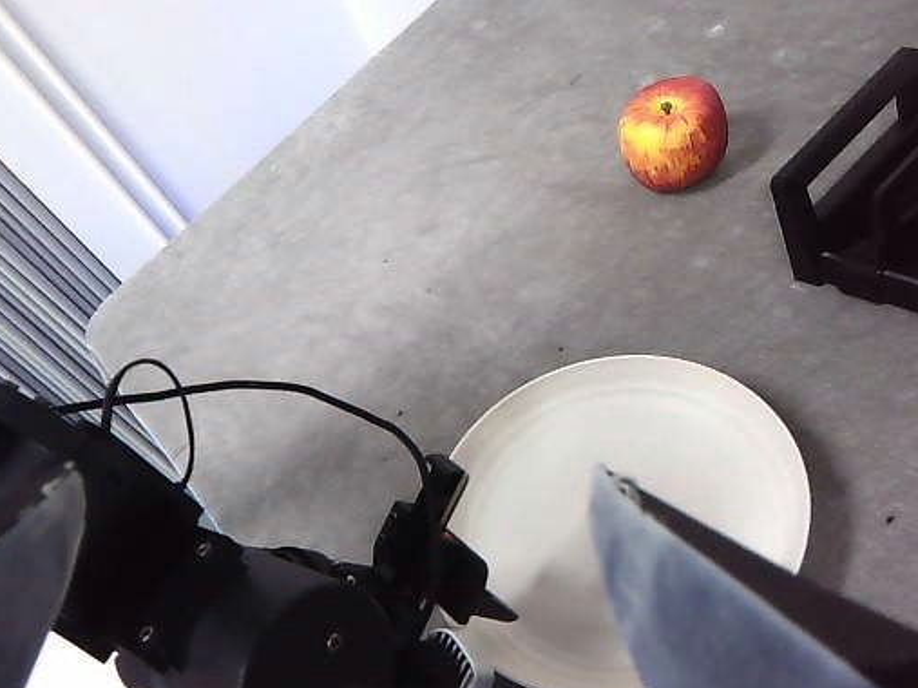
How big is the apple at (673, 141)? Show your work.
Real span: about 7.5 cm
Opposite edges: (673, 78), (673, 191)
Span in pixels = 191 - 78 = 113 px
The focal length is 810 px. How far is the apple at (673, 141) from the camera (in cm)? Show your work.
Depth = focal length * real span / span in pixels = 810 * 7.5 / 113 = 53.8 cm
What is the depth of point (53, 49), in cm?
141.4
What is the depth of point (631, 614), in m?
0.118
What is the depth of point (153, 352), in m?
0.813
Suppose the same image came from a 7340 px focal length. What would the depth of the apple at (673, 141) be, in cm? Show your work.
Depth = focal length * real span / span in pixels = 7340 * 7.5 / 113 = 487.2 cm
